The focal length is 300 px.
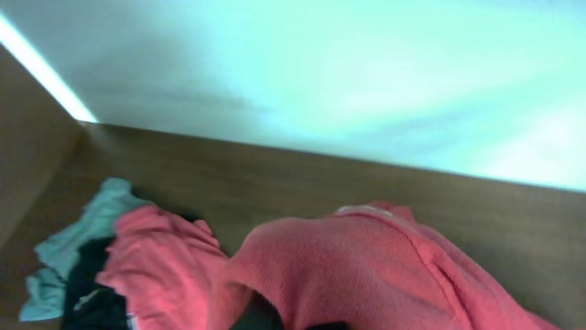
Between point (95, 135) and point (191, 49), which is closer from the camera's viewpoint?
point (191, 49)

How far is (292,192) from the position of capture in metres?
0.608

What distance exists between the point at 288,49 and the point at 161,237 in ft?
1.123

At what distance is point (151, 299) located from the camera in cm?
39.0

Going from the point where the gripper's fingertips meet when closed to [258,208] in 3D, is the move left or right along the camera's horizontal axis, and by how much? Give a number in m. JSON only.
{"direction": "left", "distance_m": 0.069}

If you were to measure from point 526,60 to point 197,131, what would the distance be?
0.608 meters

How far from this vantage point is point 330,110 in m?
0.541

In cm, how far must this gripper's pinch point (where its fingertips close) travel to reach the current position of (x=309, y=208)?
49.6

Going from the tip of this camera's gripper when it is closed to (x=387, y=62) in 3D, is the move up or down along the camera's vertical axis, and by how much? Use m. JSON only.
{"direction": "up", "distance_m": 0.184}

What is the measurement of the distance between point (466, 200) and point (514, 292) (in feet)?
0.572

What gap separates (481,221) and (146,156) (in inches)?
27.82

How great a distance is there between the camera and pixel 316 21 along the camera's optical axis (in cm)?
39.8

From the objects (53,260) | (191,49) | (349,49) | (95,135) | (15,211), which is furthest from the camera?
(95,135)

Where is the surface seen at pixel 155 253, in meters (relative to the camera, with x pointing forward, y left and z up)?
(0.428, 0.201, -0.127)

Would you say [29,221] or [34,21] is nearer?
[34,21]

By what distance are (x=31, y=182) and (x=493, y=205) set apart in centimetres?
92.8

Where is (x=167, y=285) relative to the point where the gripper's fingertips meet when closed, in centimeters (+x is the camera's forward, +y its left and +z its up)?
(31.0, 17.3, -13.1)

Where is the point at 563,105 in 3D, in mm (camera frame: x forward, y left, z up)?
(438, -401, 88)

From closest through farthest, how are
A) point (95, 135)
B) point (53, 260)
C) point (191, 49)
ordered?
1. point (191, 49)
2. point (53, 260)
3. point (95, 135)

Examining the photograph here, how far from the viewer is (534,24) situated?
349 millimetres

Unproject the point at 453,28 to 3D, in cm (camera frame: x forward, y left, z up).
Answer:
(37.2, -20.2, 17.2)

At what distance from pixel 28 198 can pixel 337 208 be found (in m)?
0.624

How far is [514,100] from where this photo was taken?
44.6cm

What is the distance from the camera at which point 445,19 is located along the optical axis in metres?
0.364

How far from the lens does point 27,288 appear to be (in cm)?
51.0

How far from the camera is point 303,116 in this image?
57.0 centimetres

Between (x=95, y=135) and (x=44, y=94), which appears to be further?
(x=95, y=135)
